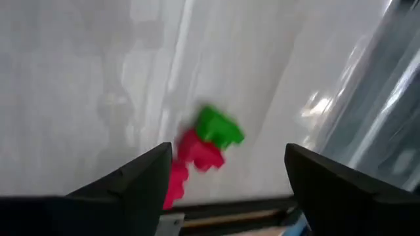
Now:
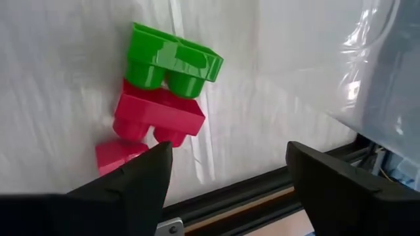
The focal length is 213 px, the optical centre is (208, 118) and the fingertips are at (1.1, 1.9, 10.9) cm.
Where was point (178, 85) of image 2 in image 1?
[219, 141]
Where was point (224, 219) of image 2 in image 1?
[217, 222]
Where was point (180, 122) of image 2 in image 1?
[210, 158]
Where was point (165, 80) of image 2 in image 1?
[215, 137]
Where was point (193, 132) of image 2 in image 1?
[217, 165]
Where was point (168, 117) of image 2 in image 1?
[204, 152]
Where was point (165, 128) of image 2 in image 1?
[201, 159]
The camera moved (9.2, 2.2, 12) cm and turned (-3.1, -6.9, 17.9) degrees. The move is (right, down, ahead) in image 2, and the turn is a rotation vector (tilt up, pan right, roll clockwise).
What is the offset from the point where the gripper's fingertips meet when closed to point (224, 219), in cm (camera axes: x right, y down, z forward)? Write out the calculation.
Match in image 1: (217, 222)
Lens distortion: small
With the camera's turn undone = (217, 222) rotated by (3.1, 6.9, -17.9) degrees = (272, 199)
Parallax in x = 272 − 224 = 48 px
Pixels from centre = 272 − 208 = 64 px
Depth = (focal length × move right − pixels from centre × move ahead) / parallax = (213 × 9.2 − 64 × 12) / 48 = (1959.6 − 768) / 48 = 1191.6 / 48 = 24.8 cm
Right of the camera = (x − centre x) × depth / focal length = (224 − 208) × 24.8 / 213 = 1.9 cm
Down from the camera = (y − centre y) × depth / focal length = (219 − 118) × 24.8 / 213 = 11.8 cm
Offset = (right, down, depth) − fingertips = (1.9, 11.8, 24.8) − (1.1, 1.9, 10.9) = (0.8, 9.9, 13.9) cm
Between the fingers? no
